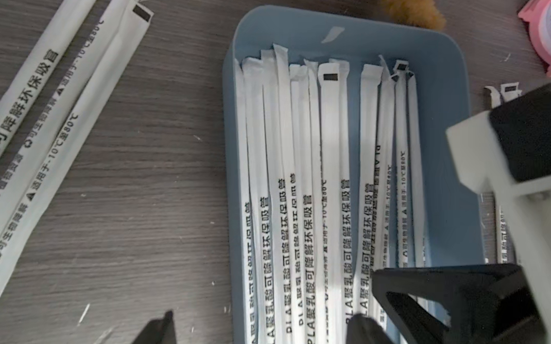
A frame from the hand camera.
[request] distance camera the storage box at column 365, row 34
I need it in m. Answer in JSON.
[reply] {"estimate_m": 0.233}
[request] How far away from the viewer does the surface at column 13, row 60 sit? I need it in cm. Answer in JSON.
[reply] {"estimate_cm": 16.6}
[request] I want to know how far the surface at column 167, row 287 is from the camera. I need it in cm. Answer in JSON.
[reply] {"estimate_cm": 19.9}
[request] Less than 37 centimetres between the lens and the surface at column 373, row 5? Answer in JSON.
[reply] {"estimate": true}
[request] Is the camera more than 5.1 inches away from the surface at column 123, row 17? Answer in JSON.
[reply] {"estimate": true}
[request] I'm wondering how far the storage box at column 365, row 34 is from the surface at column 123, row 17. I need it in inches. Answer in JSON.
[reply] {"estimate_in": 6.1}
